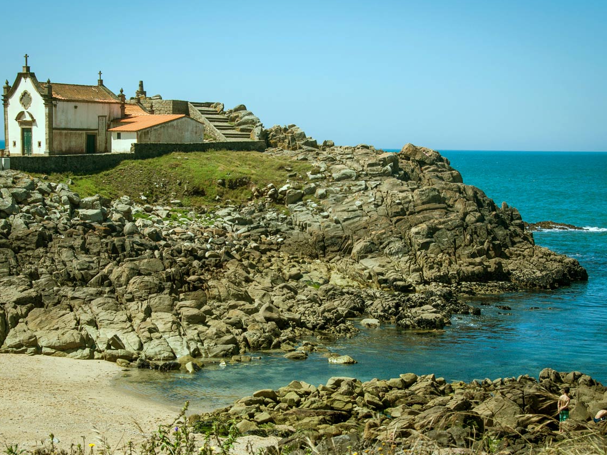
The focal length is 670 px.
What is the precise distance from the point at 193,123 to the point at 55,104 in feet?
40.1

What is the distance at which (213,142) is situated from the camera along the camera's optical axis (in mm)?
57336

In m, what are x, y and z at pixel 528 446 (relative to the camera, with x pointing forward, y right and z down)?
(16.57, 5.60, 5.43)

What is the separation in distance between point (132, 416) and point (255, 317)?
10.8 m

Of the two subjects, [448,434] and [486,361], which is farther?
[486,361]

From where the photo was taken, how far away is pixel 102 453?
12.1m

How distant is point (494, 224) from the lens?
151 feet

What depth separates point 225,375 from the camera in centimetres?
2603

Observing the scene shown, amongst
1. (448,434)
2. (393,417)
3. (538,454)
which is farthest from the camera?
(393,417)

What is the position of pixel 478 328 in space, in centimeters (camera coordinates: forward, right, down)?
(3330, 874, 502)

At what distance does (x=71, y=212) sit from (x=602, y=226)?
59.3 meters

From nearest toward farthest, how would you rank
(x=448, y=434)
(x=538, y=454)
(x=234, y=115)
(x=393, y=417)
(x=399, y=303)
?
(x=538, y=454) < (x=448, y=434) < (x=393, y=417) < (x=399, y=303) < (x=234, y=115)

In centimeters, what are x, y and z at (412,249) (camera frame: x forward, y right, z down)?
(4184, 688, 136)

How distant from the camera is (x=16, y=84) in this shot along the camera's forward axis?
49437mm

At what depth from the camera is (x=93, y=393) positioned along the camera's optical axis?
23.4 metres

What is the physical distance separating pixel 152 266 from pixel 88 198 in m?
8.05

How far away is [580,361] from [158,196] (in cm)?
2973

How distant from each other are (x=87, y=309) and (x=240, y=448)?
13338 mm

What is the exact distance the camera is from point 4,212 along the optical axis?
34.7 metres

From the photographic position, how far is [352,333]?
3187cm

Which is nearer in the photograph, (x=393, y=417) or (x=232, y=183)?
(x=393, y=417)

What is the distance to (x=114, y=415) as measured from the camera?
21.4 m

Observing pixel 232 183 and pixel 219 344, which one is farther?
pixel 232 183
